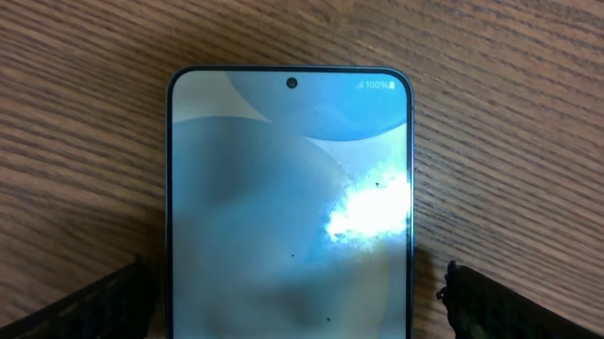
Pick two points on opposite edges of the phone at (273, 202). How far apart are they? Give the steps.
True span: about 7.2 cm
Endpoints: (166, 202), (412, 202)
Apparent span = 412 - 166 = 246 px
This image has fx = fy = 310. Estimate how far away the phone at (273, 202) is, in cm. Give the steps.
Distance = focal length * true span / apparent span = 310 * 7.2 / 246 = 9.1 cm
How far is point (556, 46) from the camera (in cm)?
11.2
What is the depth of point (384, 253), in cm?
9.0
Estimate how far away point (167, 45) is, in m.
0.101
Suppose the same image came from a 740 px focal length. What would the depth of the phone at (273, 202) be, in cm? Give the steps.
Distance = focal length * true span / apparent span = 740 * 7.2 / 246 = 21.7 cm
